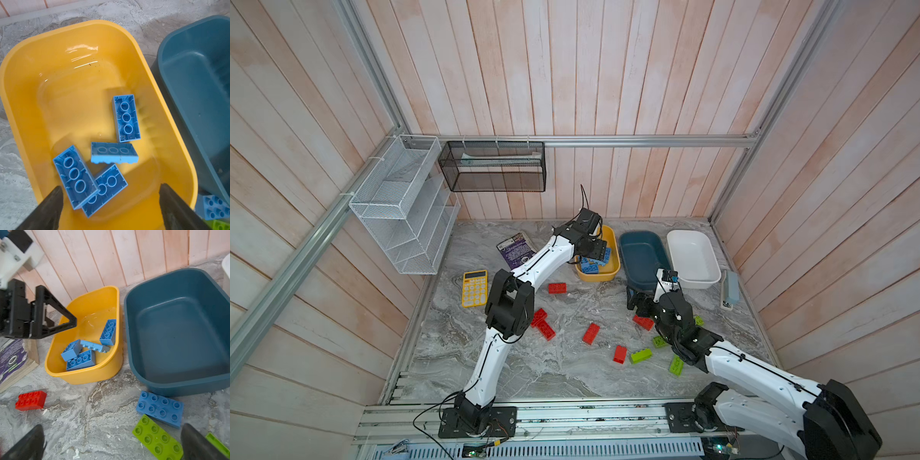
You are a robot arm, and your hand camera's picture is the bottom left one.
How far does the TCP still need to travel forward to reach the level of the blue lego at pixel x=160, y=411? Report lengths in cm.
Approximately 8.6 cm.

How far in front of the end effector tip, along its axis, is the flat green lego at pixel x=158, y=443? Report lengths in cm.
Approximately 5.5 cm.

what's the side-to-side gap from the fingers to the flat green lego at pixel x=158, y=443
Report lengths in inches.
Right 2.5 in.

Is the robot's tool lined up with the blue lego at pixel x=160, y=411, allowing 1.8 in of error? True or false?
False.

